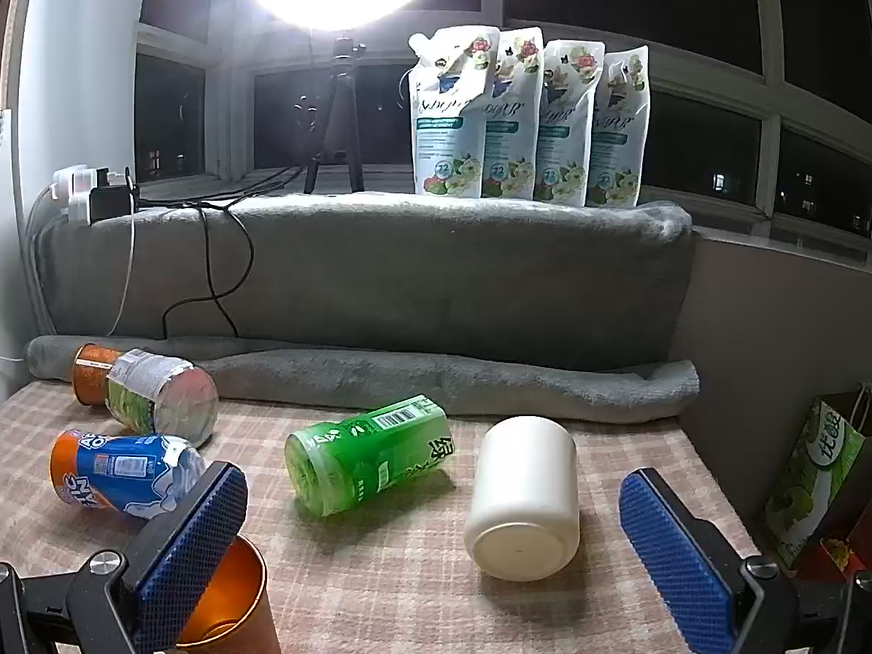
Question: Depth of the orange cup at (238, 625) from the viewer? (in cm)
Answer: Roughly 14.5 cm.

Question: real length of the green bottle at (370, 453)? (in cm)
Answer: Roughly 12.6 cm.

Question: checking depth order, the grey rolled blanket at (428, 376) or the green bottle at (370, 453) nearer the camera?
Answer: The green bottle.

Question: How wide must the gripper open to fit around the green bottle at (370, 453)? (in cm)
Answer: Roughly 5.9 cm.

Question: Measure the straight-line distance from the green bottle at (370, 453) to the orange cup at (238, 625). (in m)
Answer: Roughly 0.167 m.

